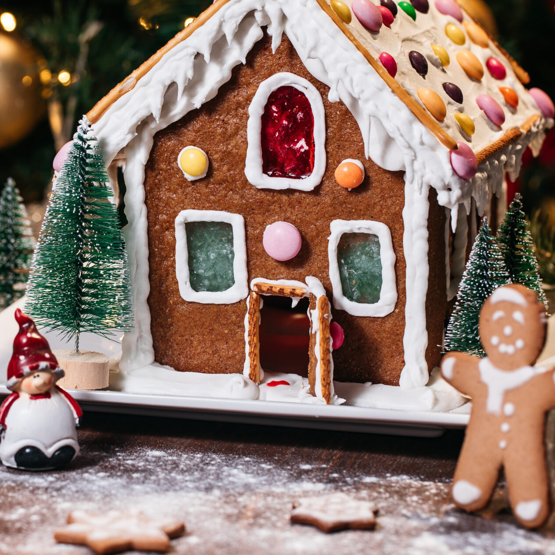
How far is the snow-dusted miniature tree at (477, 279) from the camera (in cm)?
163.5
